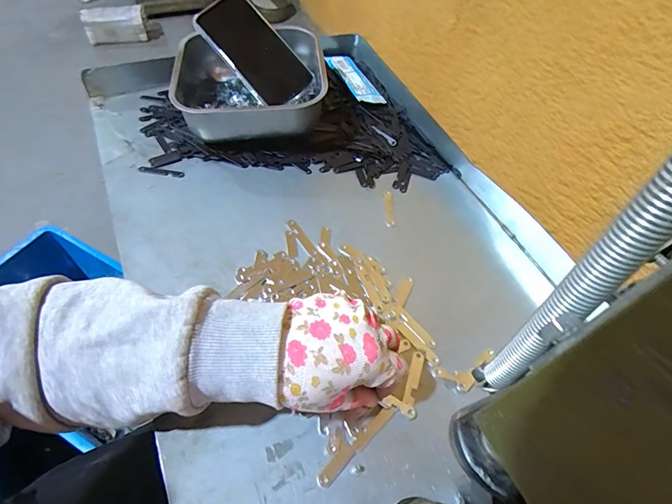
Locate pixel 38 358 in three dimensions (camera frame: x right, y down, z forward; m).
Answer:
(-0.182, 0.065, 0.242)

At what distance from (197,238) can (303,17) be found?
2.326 m

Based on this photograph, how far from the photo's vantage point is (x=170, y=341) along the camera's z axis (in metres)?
0.239

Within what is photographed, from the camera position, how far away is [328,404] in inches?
10.69

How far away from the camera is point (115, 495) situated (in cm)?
41.5

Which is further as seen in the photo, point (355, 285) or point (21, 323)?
point (355, 285)

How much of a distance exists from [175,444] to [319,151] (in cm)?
35.1

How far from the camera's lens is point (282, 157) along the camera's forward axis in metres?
0.485

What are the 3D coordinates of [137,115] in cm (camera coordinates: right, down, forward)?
(-25.8, -17.8, 51.8)

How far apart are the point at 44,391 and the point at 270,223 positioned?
242mm

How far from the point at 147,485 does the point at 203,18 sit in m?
0.554

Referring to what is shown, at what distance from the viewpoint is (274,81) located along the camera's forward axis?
0.539 m

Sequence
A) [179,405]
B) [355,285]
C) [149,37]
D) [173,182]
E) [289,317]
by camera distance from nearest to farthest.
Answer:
1. [179,405]
2. [289,317]
3. [355,285]
4. [173,182]
5. [149,37]

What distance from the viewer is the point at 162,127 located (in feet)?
1.664

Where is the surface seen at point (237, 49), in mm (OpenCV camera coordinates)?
(-129, -264, 521)

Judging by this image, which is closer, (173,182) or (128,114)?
(173,182)

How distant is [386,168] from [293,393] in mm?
327

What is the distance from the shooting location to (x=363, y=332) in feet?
0.881

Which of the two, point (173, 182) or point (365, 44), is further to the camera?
point (365, 44)

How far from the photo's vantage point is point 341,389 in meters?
0.259

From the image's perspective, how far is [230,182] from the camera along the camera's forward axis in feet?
1.517

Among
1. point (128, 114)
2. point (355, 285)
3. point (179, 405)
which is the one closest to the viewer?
point (179, 405)

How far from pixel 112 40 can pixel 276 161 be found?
2122mm
